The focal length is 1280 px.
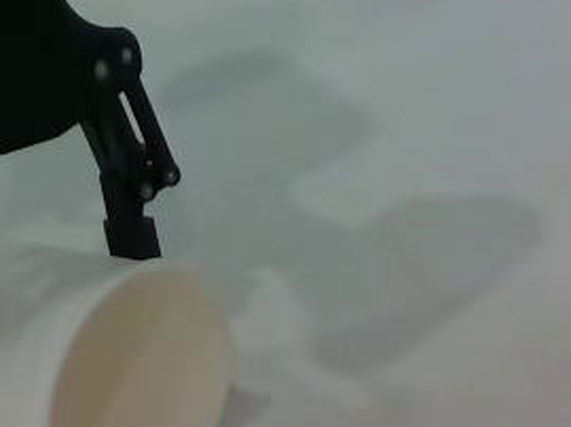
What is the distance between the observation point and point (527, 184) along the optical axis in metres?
0.491

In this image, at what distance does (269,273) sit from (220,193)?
2.09 inches

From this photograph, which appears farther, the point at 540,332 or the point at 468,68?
the point at 468,68

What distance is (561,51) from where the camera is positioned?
568mm

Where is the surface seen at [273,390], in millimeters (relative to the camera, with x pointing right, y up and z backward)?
(-4, -56, -411)

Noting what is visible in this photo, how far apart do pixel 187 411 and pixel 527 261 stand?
0.465 ft

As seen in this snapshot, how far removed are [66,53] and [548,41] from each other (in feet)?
0.960

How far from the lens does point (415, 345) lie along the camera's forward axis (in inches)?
16.77

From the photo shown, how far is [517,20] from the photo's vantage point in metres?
0.592

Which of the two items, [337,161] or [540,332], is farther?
[337,161]

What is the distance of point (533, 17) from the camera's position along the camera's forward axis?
0.593 meters

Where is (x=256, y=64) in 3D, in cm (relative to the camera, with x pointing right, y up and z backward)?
(-1.2, 6.7, -57.5)

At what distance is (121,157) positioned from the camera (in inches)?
14.98

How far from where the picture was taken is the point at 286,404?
40.6 cm

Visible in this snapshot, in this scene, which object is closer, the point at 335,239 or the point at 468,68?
the point at 335,239

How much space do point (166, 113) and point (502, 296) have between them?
176mm

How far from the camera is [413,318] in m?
0.436
